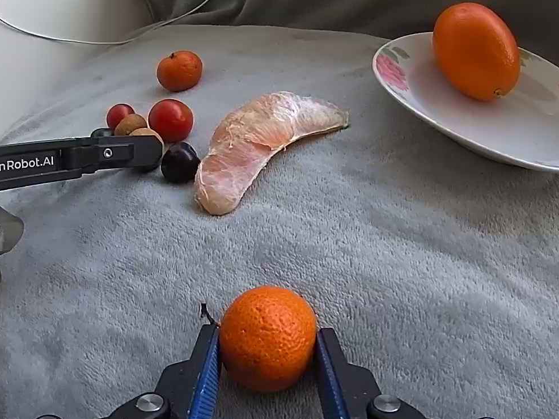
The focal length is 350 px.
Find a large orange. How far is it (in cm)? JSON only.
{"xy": [268, 329], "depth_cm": 10.5}
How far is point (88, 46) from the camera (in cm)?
40.4
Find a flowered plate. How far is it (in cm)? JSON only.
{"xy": [549, 125], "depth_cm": 17.4}
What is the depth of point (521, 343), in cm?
10.8
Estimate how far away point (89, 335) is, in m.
0.147
